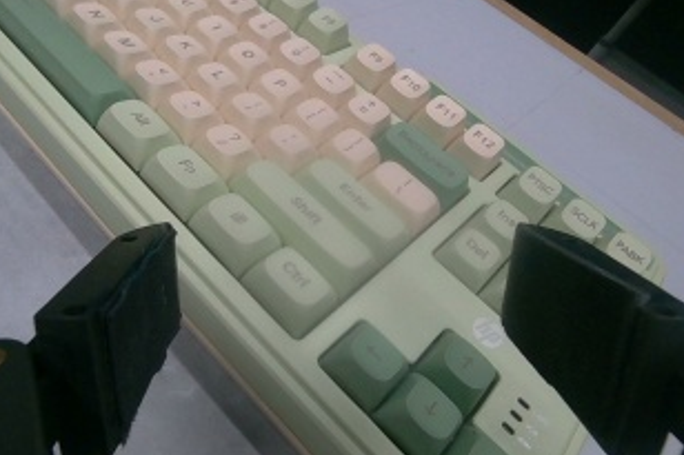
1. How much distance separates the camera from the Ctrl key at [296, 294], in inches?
5.1 in.
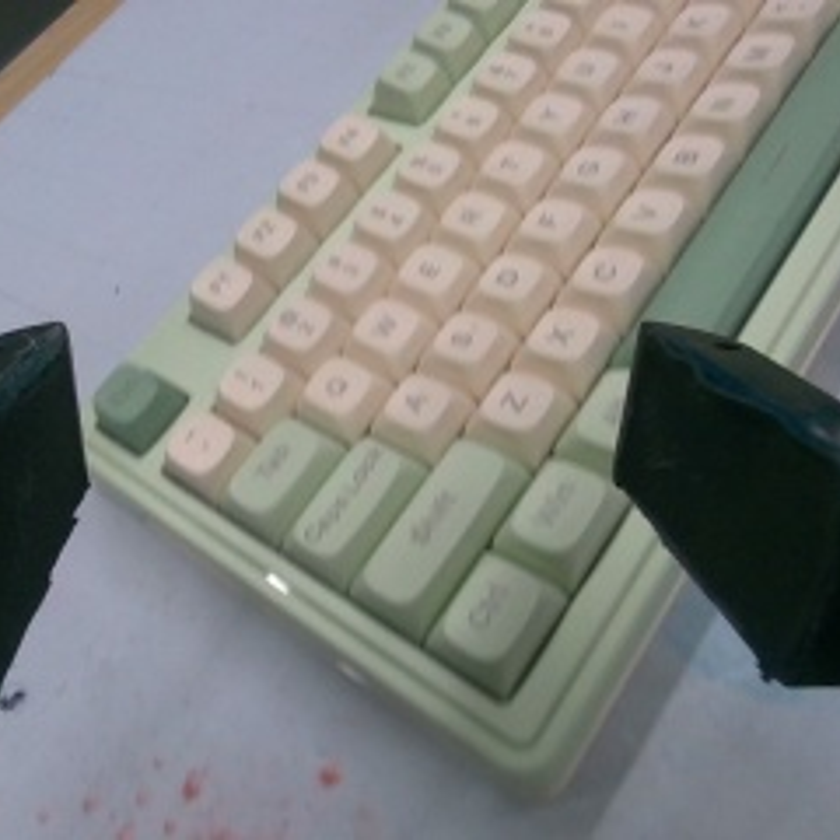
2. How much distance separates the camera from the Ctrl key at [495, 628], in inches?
5.3 in.
